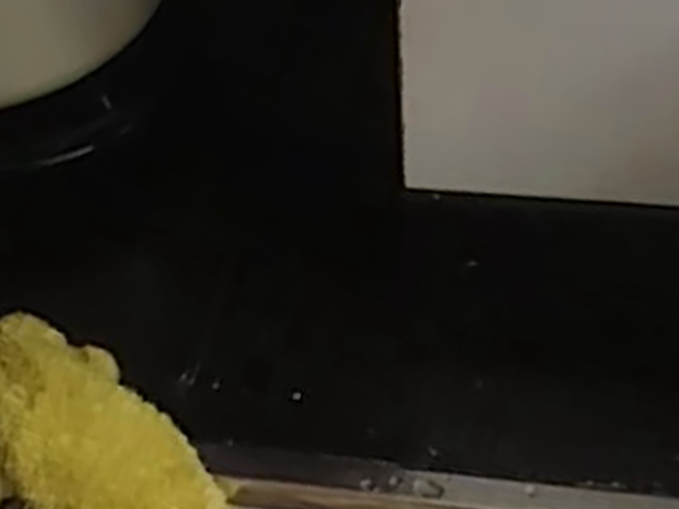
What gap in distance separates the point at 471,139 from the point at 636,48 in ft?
0.297

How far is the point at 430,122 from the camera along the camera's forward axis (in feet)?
1.758

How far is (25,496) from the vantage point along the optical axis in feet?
1.800

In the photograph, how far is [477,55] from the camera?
19.69 inches

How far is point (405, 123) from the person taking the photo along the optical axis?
541 millimetres

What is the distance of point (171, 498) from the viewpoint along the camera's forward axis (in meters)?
0.545

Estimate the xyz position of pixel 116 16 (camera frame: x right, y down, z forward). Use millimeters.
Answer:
(-131, -139, 637)

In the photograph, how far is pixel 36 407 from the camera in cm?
55.6

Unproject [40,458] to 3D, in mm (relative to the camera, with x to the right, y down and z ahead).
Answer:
(-144, 97, 546)

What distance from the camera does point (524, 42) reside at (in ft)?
1.617

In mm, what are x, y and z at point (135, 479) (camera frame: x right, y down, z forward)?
(-98, 106, 546)

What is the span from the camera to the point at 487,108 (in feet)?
1.722

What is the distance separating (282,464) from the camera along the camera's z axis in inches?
22.51

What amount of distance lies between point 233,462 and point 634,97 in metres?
0.266

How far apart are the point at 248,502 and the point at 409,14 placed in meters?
0.254
